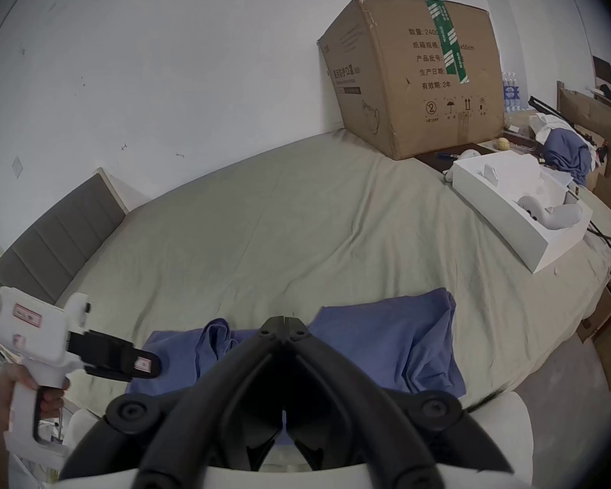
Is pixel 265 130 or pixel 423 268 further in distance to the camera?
pixel 265 130

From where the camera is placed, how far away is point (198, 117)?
3.114 ft

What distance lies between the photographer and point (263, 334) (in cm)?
9.3

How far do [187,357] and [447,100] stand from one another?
0.89 metres

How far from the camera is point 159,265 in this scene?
1.651ft

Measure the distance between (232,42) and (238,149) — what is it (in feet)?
1.96

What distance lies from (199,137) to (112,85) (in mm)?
696

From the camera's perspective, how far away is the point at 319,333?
0.24m

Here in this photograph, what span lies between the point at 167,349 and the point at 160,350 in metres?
0.02

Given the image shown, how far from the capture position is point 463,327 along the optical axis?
0.22 metres

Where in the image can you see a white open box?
(512,203)

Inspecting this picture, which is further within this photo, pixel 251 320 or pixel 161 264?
pixel 161 264

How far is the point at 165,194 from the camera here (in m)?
1.12

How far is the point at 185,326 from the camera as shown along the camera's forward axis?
1.077ft

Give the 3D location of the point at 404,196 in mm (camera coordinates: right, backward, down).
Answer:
(221, -449, -101)

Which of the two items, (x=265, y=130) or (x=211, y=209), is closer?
(x=211, y=209)

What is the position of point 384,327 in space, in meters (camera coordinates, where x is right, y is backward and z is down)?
(0.084, -0.214, 0.088)

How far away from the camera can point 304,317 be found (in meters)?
0.30

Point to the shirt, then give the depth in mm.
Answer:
(383, 339), 205 mm
